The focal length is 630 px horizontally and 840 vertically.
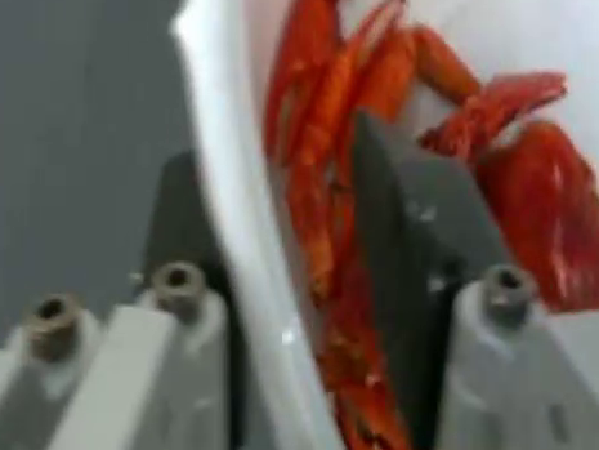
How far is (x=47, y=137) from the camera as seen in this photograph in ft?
0.560

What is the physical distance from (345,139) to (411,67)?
0.028 m

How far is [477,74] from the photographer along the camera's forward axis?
0.614 feet

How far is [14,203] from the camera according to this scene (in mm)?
164

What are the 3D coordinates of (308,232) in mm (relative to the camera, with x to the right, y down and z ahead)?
(2, 1, 152)

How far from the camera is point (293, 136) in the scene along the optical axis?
0.161 metres

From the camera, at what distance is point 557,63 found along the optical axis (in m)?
0.195

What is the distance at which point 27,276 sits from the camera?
16.0 cm

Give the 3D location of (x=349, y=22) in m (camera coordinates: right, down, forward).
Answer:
(0.014, -0.044, 0.179)

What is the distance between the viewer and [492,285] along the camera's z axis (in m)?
0.089

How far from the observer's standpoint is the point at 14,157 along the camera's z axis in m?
0.167

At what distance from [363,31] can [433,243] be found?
0.277 feet

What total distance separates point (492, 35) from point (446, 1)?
0.053ft

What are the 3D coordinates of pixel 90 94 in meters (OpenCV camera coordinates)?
(-0.061, -0.028, 0.176)

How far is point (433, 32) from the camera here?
0.180 meters
